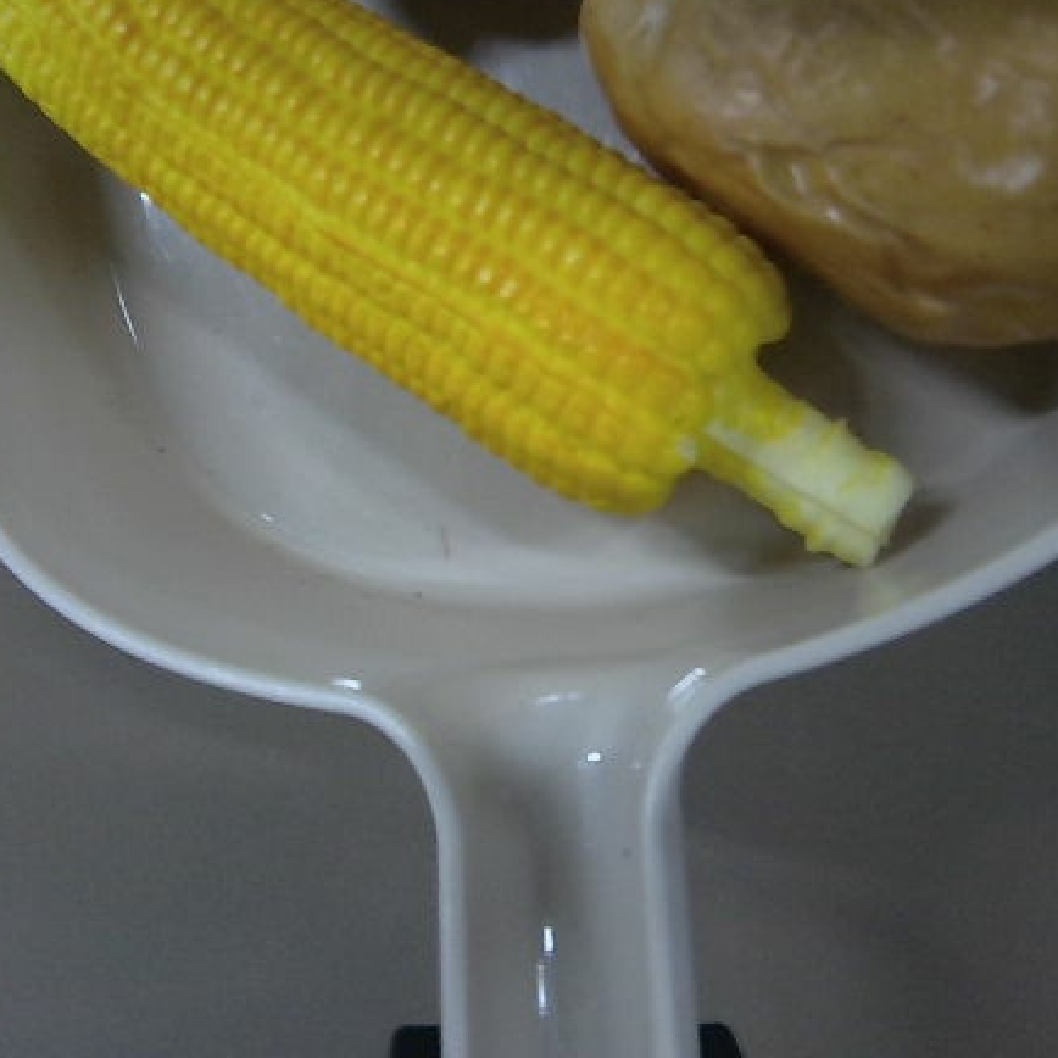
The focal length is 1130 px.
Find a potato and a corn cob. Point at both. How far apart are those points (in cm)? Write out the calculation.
Potato: pixel (959, 106), depth ≈ 15.1 cm
Corn cob: pixel (547, 291), depth ≈ 17.0 cm
Offset in the image plane ≈ 5.8 cm
Depth offset = 17.0 − 15.1 = 1.9 cm
Straight-line distance = √(offset in the image plane² + depth offset²) = √(5.8² + 1.9²) = 6.1 cm
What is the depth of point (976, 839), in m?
0.202
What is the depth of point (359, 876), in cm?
23.2
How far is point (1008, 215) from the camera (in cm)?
15.0
